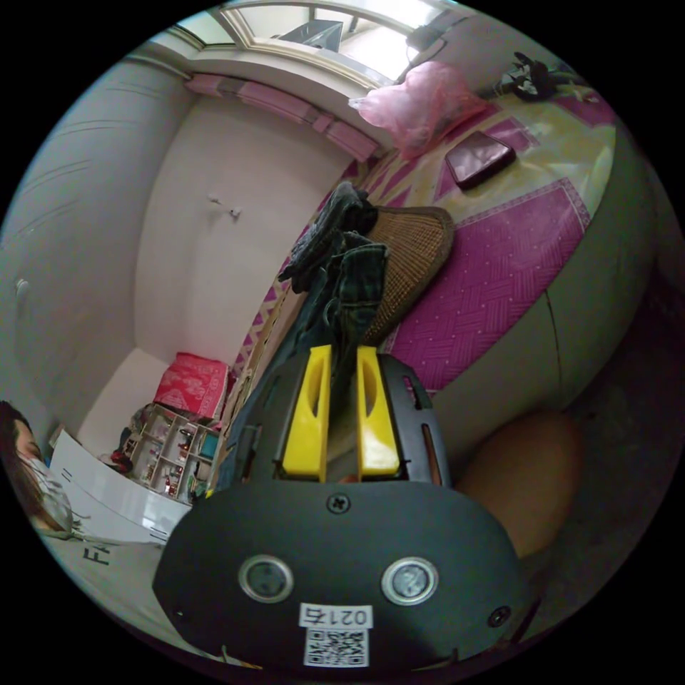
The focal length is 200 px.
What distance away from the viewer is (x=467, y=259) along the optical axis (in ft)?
0.722

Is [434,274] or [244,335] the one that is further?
[244,335]

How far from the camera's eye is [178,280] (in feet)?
7.256

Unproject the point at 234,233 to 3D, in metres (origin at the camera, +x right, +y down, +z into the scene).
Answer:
(-1.313, -1.373, 2.011)

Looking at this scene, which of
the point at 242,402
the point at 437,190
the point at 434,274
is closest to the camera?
the point at 434,274

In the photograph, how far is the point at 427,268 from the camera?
0.257m

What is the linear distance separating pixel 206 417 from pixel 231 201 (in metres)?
2.967

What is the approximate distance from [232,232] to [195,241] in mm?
549

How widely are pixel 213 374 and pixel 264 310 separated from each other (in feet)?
4.767

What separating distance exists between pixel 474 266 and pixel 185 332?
12.147ft

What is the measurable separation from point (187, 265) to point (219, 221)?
30.15 inches

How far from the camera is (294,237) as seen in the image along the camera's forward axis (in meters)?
2.120

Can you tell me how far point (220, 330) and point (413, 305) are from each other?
3.210 m

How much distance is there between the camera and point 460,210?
10.07 inches

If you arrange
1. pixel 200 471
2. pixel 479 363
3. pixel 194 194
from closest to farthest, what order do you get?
1. pixel 479 363
2. pixel 194 194
3. pixel 200 471

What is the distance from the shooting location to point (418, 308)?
0.266 metres

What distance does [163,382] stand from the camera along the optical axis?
2477 mm

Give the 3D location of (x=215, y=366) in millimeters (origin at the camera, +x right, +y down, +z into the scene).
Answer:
(-2166, 299, 3054)

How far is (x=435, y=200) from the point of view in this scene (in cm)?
33.0

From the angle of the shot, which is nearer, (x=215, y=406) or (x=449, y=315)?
(x=449, y=315)

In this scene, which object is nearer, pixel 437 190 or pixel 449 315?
pixel 449 315

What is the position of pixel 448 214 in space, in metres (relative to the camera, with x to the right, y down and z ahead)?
(0.160, -0.205, 0.248)

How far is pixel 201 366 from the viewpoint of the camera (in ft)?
9.614
